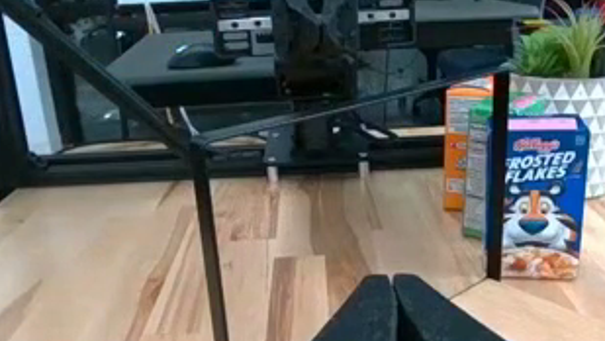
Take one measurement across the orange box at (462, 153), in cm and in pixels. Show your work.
True size ~ 12.5 cm
Endpoints: (457, 207), (470, 81)
Size in pixels = sqrt((470 - 457)**2 + (207 - 81)**2) = 127 px
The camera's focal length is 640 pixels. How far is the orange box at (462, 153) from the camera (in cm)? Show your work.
Distance = focal length * true size / size in pixels = 640 * 12.5 / 127 = 63.0 cm
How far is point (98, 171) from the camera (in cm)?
75.5
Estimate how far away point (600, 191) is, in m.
0.656
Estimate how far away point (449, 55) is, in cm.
111.6
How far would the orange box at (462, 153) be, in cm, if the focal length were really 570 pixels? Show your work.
Distance = focal length * true size / size in pixels = 570 * 12.5 / 127 = 56.1 cm
